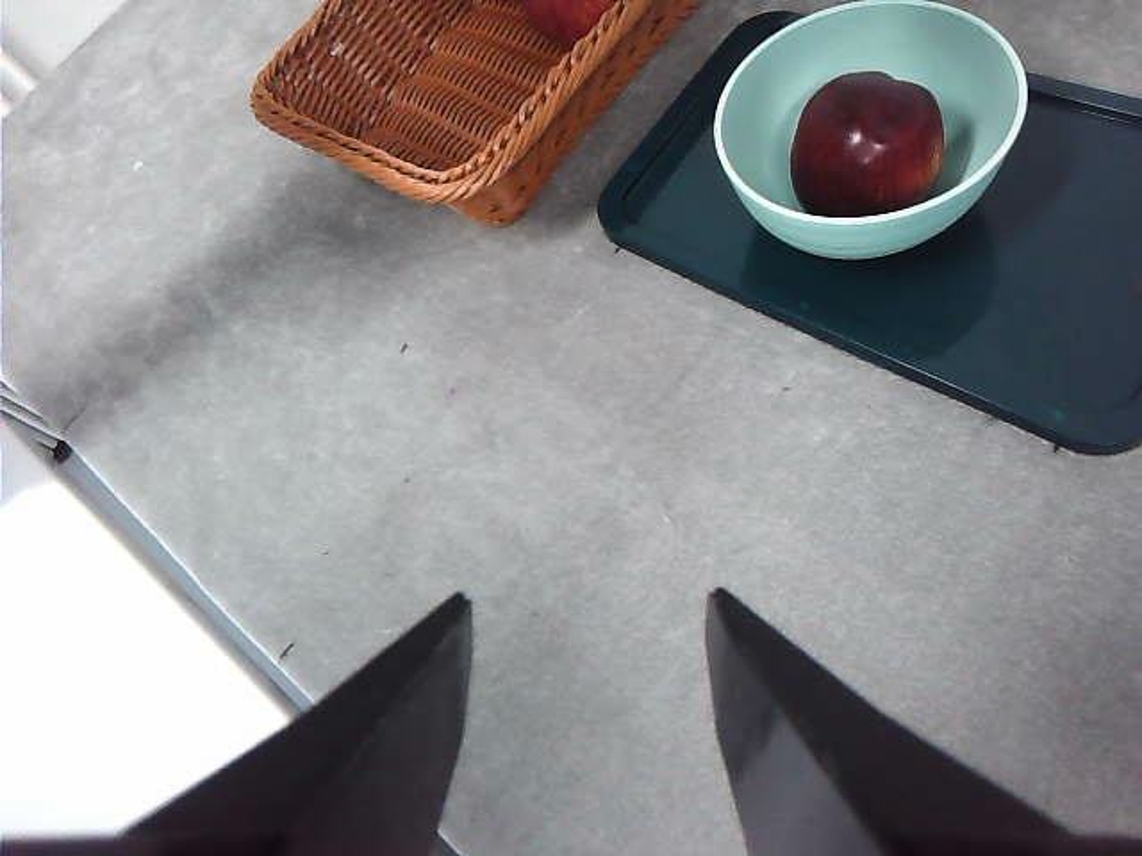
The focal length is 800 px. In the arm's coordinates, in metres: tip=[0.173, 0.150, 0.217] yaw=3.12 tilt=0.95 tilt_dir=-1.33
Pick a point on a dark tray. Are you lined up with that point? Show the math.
Dark tray: at (1012, 312)
Spot straight below the gripper: (768, 783)
Error right in the picture: about 0.117 m
Error up in the picture: about 0.173 m
Picture right, in the arm's axes = (cos(yaw), sin(yaw)) = (cos(3.12), sin(3.12)) = (-1.000, 0.022)
Picture up, in the arm's axes = (-sin(yaw), cos(yaw)) = (-0.022, -1.000)
Move = error right * picture right + error up * picture up = 0.117 * (-1.000, 0.022) + 0.173 * (-0.022, -1.000) = (-0.121, -0.170) m
Goal = tip + move = (0.173, 0.150) + (-0.121, -0.170) = (0.052, -0.020) m
Length of the move = sqrt((-0.121)^2 + (-0.170)^2) = 0.209 m
Lined up (within 0.02 m)? 0.209 >= 0.02, so no
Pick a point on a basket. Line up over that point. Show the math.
Basket: at (446, 98)
Spot straight below the gripper: (768, 783)
Error right in the picture: about -0.147 m
Error up in the picture: about 0.379 m
Picture right, in the arm's axes = (cos(yaw), sin(yaw)) = (cos(3.12), sin(3.12)) = (-1.000, 0.022)
Picture up, in the arm's axes = (-sin(yaw), cos(yaw)) = (-0.022, -1.000)
Move = error right * picture right + error up * picture up = -0.147 * (-1.000, 0.022) + 0.379 * (-0.022, -1.000) = (0.139, -0.382) m
Goal = tip + move = (0.173, 0.150) + (0.139, -0.382) = (0.312, -0.232) m
Length of the move = sqrt(0.139^2 + (-0.382)^2) = 0.407 m
Already lined up (within 0.02 m)? 0.407 >= 0.02, so no
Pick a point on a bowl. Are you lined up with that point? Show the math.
Bowl: at (934, 45)
Spot straight below the gripper: (768, 783)
Error right in the picture: about 0.107 m
Error up in the picture: about 0.281 m
Picture right, in the arm's axes = (cos(yaw), sin(yaw)) = (cos(3.12), sin(3.12)) = (-1.000, 0.022)
Picture up, in the arm's axes = (-sin(yaw), cos(yaw)) = (-0.022, -1.000)
Move = error right * picture right + error up * picture up = 0.107 * (-1.000, 0.022) + 0.281 * (-0.022, -1.000) = (-0.113, -0.279) m
Goal = tip + move = (0.173, 0.150) + (-0.113, -0.279) = (0.060, -0.129) m
Length of the move = sqrt((-0.113)^2 + (-0.279)^2) = 0.301 m
Lined up (within 0.02 m)? 0.301 >= 0.02, so no
